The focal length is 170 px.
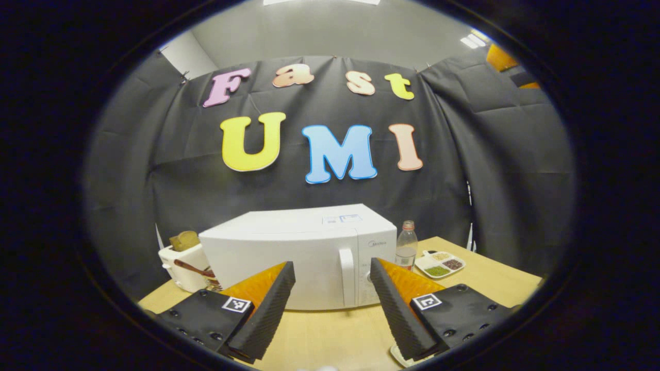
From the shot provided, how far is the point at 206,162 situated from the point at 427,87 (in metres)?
1.60

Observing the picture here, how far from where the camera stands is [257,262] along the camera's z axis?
0.27 meters

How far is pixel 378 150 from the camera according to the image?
2.671 feet

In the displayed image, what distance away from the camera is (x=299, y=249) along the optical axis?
0.27 meters

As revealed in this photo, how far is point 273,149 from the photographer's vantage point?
2.366ft

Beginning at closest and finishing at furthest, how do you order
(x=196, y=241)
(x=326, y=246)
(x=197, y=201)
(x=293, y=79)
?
(x=326, y=246)
(x=196, y=241)
(x=197, y=201)
(x=293, y=79)

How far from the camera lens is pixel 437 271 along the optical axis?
38.8 cm

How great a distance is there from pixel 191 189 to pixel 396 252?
2.925 ft

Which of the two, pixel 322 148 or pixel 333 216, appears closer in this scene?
pixel 333 216

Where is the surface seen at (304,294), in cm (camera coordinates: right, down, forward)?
(-5.4, 25.9, 28.2)

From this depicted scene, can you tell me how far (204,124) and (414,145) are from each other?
120.4 cm

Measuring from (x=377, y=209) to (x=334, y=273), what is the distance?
1.871 ft

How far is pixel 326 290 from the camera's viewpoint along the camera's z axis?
0.28 metres

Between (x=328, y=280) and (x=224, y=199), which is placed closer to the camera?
(x=328, y=280)

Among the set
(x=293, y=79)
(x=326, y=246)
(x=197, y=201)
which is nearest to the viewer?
(x=326, y=246)

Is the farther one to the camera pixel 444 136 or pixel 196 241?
pixel 444 136

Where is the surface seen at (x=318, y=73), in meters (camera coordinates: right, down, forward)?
(-0.075, -0.826, 0.803)

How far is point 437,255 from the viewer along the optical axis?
485 mm

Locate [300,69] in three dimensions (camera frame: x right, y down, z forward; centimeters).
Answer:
(-19.5, -88.1, 79.4)

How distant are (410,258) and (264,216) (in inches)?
17.78

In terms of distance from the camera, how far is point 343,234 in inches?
10.87

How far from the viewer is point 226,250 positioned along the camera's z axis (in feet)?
0.88

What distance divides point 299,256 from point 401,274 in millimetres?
214
